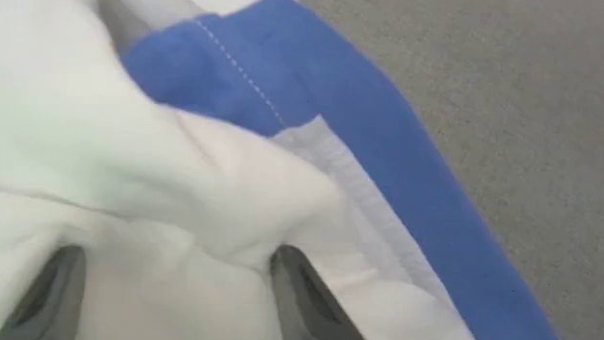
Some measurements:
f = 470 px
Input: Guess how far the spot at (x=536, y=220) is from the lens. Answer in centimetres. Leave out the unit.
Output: 23.1
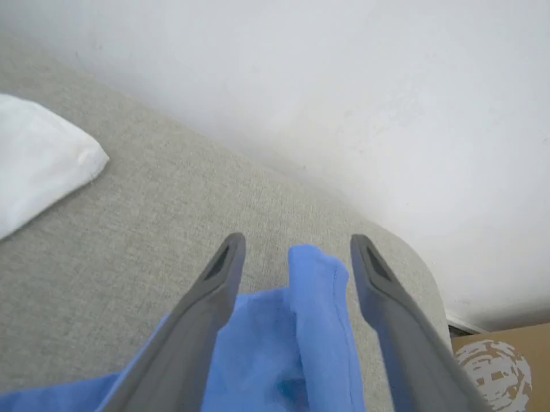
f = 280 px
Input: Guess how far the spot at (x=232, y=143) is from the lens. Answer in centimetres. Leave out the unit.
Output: 39.5
